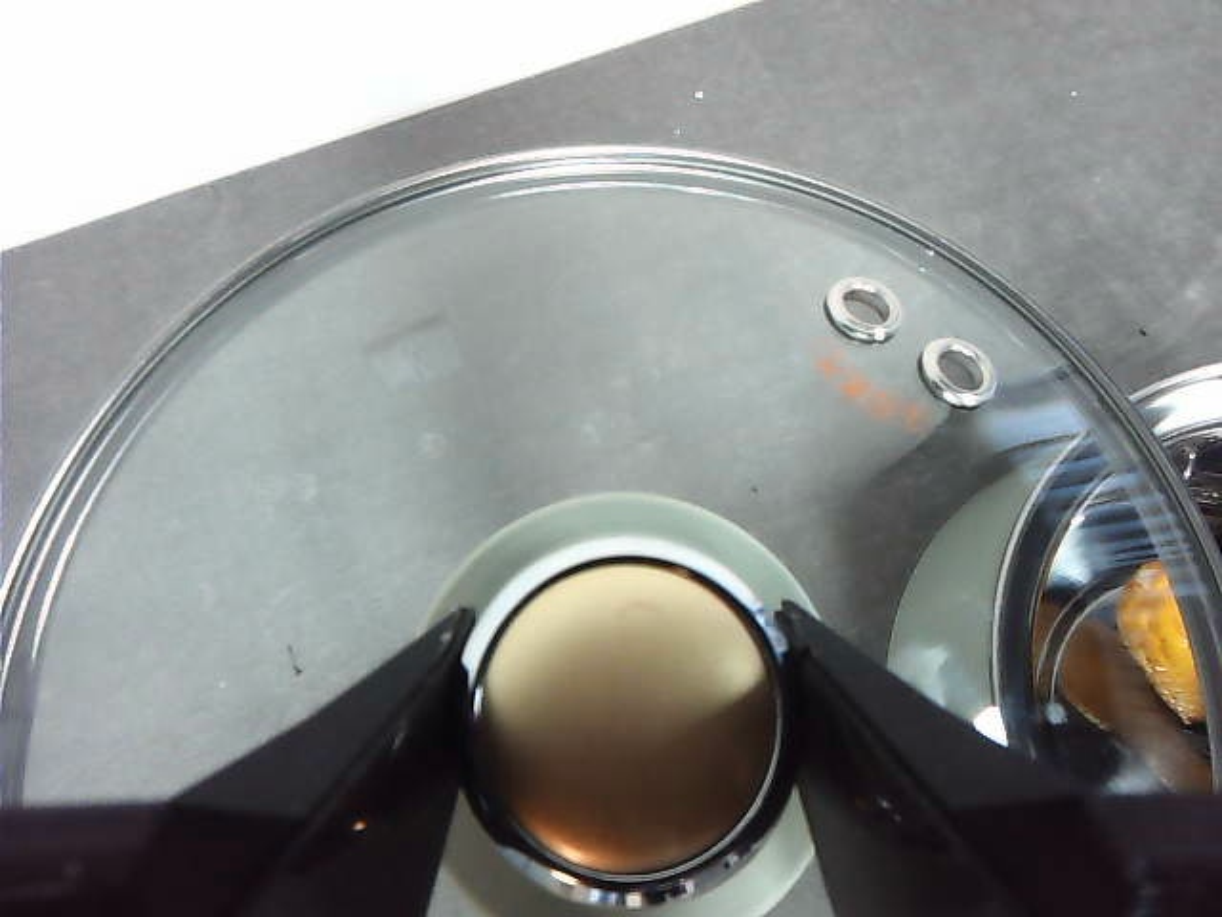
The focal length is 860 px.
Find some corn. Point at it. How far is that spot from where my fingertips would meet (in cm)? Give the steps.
Where the fingertips would meet: at (624, 634), depth ≈ 13.3 cm
Corn: at (1169, 640), depth ≈ 32.2 cm
Forward = object depth − fingertip depth = 32.2 − 13.3 = 18.9 cm
Right of the fingertips ≈ 20.1 cm
Down from the fingertips ≈ 4.0 cm
Straight-line distance = √(forward² + right² + down²) = √(18.9² + 20.1² + 4.0²) = 27.9 cm
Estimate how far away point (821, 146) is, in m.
0.512
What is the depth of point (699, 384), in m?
0.468
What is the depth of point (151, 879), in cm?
5.3
